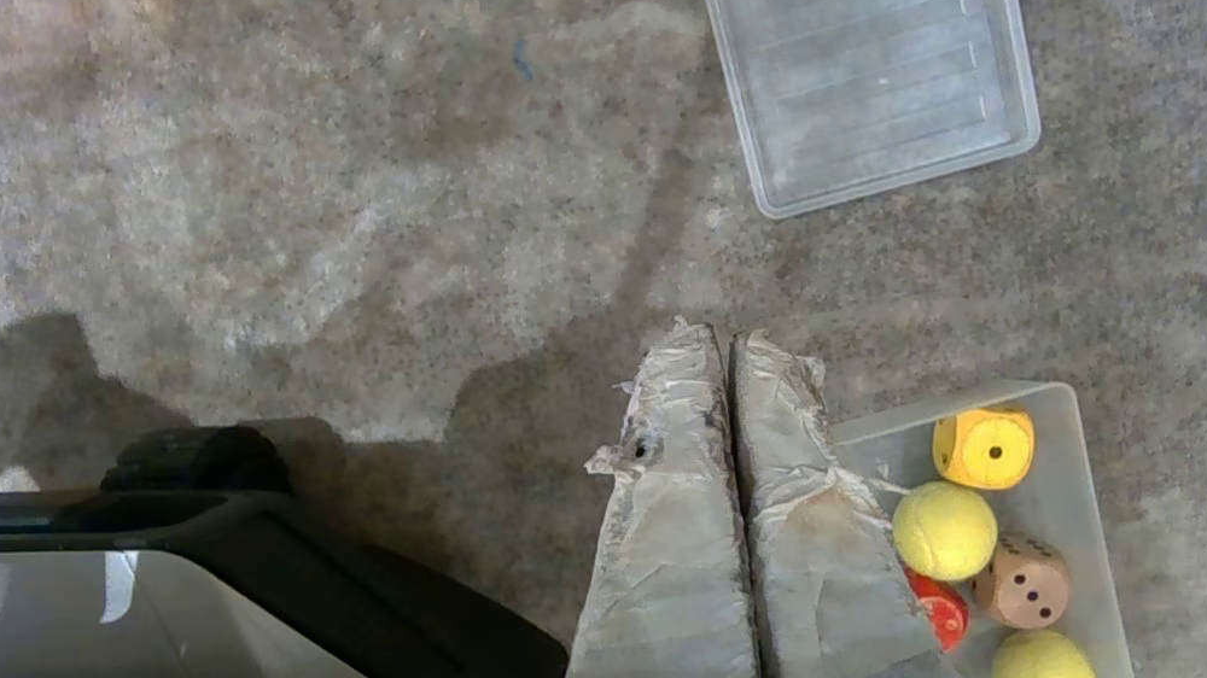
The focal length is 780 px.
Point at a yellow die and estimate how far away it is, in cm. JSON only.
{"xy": [984, 448], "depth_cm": 48.6}
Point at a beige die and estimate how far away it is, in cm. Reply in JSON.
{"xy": [1024, 582], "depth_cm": 51.0}
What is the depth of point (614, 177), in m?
0.52
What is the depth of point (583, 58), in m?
0.51
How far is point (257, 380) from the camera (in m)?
0.56
